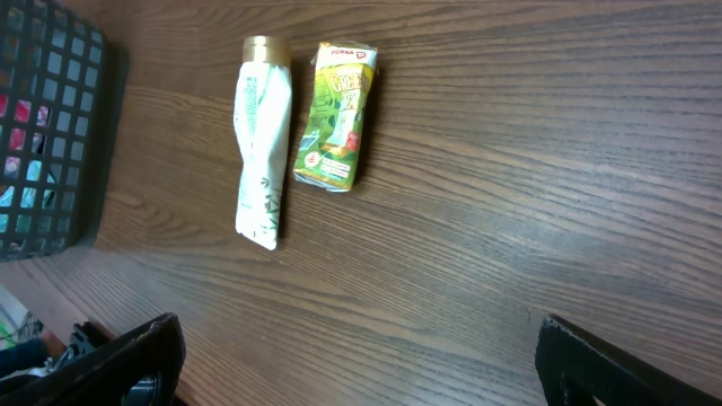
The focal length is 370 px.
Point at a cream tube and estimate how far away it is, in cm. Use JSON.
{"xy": [262, 113], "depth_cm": 35.7}
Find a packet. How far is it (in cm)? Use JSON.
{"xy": [324, 167], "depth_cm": 32.6}
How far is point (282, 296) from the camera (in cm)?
38.7
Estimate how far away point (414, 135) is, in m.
0.336
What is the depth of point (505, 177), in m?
0.295
